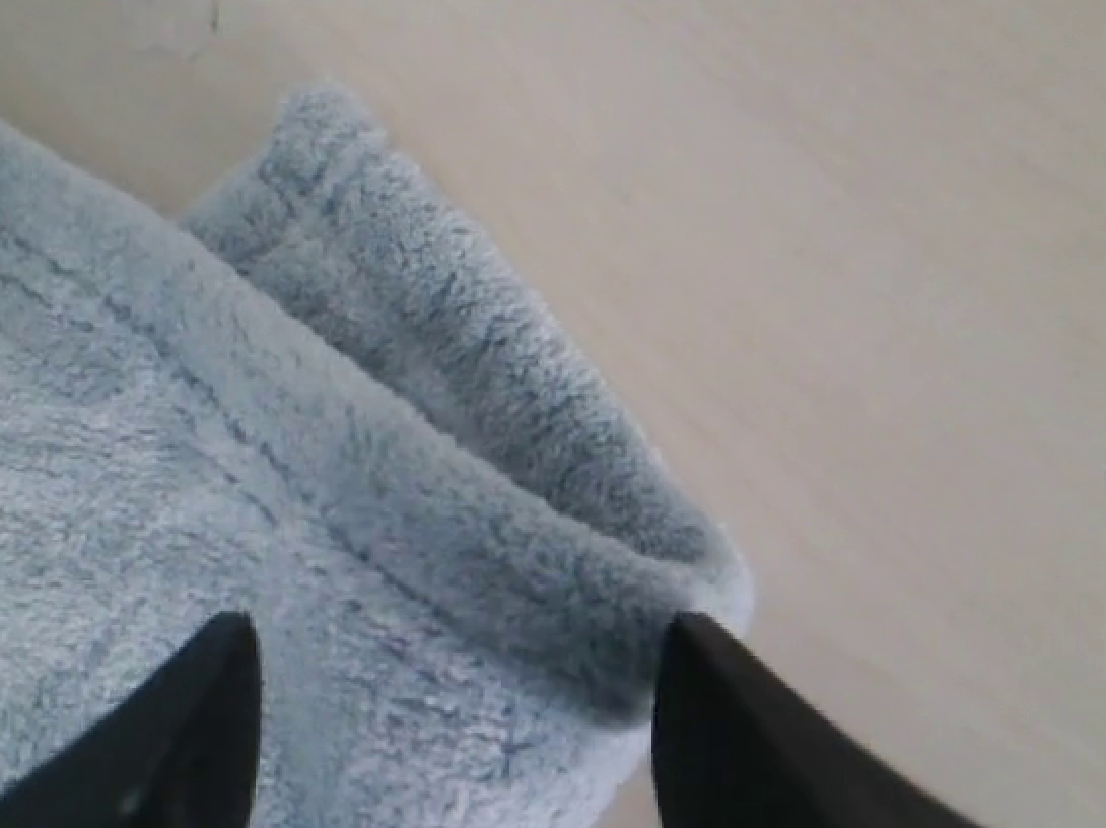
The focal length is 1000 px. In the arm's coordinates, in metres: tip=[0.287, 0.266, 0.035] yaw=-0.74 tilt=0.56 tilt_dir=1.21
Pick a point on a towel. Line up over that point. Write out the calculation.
Towel: pixel (297, 408)
Spot straight below the gripper: (502, 665)
Gap right in the picture ≈ -0.035 m
Gap up in the picture ≈ 0.038 m
Picture right, in the arm's axes = (cos(yaw), sin(yaw)) = (cos(-0.74), sin(-0.74)) = (0.738, -0.674)
Picture up, in the arm's axes = (-sin(yaw), cos(yaw)) = (0.674, 0.738)
Move = gap right × picture right + gap up × picture up = -0.035 × (0.738, -0.674) + 0.038 × (0.674, 0.738) = (0.000, 0.052) m
Target = tip + move = (0.287, 0.266) + (0.000, 0.052) = (0.287, 0.318) m
Length of the move = √(0.000² + 0.052²) = 0.052 m
Already lined up (within 0.02 m)? 0.052 ≥ 0.02, so no
